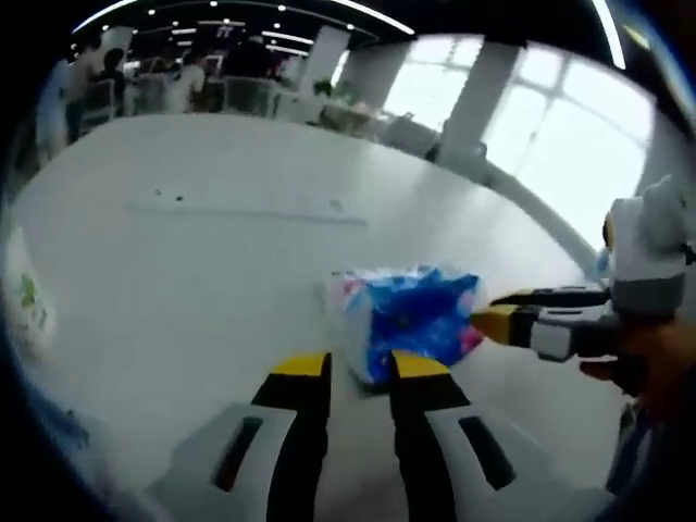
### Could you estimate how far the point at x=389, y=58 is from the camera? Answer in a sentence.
By my estimate, the point at x=389, y=58 is 325.3 cm from the camera.

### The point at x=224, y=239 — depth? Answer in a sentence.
Along the camera's viewing axis, the point at x=224, y=239 is 17.8 cm out.

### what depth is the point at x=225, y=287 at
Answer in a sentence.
The estimated depth of the point at x=225, y=287 from the camera is 14.5 cm.

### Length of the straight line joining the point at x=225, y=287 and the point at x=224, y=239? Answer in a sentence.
The real-world distance between the point at x=225, y=287 and the point at x=224, y=239 is approximately 5.4 cm.

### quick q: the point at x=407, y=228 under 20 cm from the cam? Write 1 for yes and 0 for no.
0

